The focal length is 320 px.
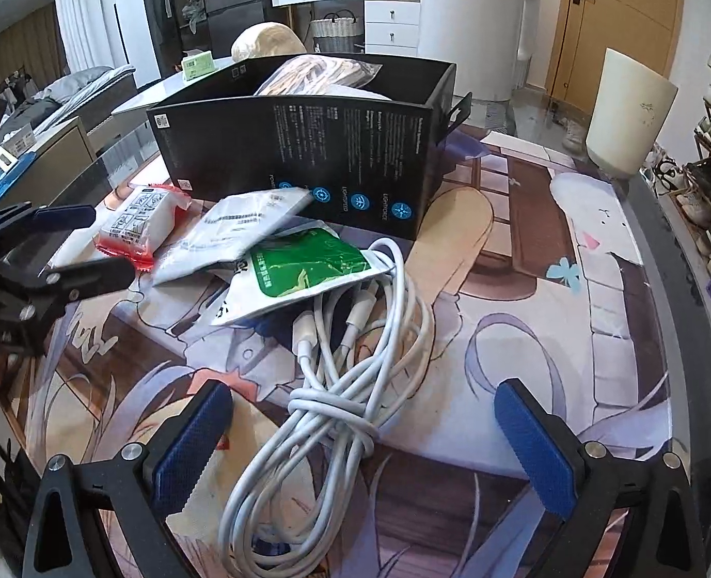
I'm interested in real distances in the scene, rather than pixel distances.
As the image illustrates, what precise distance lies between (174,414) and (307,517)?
6.8 centimetres

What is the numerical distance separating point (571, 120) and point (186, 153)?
0.474 metres

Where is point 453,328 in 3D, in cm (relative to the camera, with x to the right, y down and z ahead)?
(4.2, 1.7, 13.1)

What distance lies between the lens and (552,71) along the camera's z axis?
1.514 meters

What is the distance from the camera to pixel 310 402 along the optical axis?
0.092 m

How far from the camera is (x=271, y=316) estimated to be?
13.7cm

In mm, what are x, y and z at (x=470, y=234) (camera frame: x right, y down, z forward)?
(64, -31, 167)

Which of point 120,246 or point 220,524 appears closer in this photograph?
point 220,524

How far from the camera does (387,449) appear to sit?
0.334 feet

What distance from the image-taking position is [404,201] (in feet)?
0.478

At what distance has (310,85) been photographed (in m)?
0.171

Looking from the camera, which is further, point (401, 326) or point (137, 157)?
point (137, 157)

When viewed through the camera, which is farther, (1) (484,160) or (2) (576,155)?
(2) (576,155)

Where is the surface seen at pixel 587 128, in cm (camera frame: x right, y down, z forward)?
(32.8, -23.3, 31.9)

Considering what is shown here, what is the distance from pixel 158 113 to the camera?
0.143m

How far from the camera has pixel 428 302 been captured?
0.459 feet

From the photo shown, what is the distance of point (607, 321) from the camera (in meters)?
0.129

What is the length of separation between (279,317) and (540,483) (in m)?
0.118

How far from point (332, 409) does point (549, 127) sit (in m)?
0.391

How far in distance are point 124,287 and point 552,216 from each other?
261 millimetres

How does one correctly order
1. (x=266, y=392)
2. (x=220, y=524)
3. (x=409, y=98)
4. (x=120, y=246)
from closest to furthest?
(x=220, y=524) < (x=266, y=392) < (x=120, y=246) < (x=409, y=98)

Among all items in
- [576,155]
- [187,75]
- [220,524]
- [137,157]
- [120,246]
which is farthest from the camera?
[187,75]

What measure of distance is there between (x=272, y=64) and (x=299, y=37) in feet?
7.500
